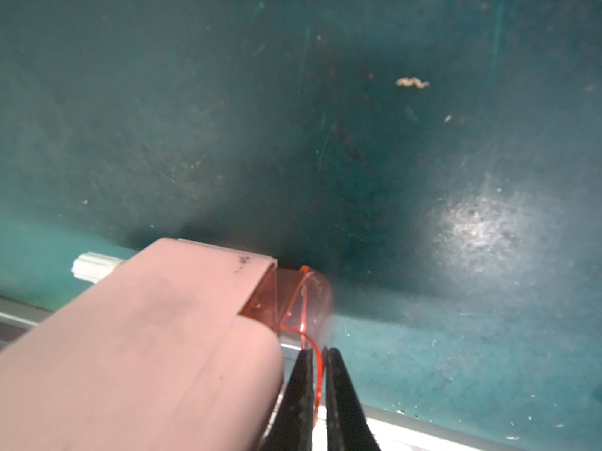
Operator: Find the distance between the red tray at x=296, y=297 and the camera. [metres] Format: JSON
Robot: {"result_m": 0.099}
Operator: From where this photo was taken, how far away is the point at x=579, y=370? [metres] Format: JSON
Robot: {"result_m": 0.092}
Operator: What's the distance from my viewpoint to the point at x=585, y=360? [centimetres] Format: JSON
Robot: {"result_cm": 9.0}
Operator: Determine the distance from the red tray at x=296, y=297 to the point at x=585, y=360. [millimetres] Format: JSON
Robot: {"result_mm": 108}
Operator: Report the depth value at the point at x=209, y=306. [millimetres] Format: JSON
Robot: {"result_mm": 77}
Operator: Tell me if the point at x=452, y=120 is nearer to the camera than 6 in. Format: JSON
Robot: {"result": true}
